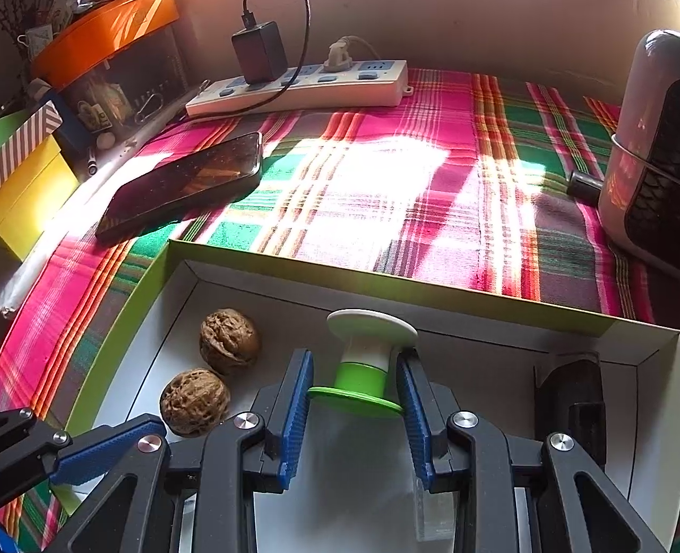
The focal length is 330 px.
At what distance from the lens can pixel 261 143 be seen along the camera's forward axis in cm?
24.5

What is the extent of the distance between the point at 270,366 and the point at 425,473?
0.090 m

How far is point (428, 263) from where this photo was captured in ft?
0.525

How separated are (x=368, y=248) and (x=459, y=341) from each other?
7.0 centimetres

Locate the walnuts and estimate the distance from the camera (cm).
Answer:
(230,341), 12.5 cm

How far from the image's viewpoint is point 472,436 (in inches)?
2.75

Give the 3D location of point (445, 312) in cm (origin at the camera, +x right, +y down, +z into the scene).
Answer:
(4.0, 1.4, 12.0)

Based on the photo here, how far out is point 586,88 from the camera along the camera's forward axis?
0.281 meters

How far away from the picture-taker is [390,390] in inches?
4.78

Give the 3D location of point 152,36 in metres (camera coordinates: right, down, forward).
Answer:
(-0.295, -0.369, 0.340)

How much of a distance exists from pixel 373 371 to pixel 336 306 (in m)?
0.044

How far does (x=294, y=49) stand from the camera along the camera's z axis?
1.285ft

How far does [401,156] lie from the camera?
21.8cm

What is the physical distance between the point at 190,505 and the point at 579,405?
0.157 m

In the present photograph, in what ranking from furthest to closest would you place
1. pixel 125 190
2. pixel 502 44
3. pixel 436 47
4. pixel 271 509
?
pixel 436 47
pixel 502 44
pixel 125 190
pixel 271 509

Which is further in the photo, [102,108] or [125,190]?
[102,108]

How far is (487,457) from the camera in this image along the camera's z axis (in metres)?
0.062

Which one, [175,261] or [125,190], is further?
[125,190]
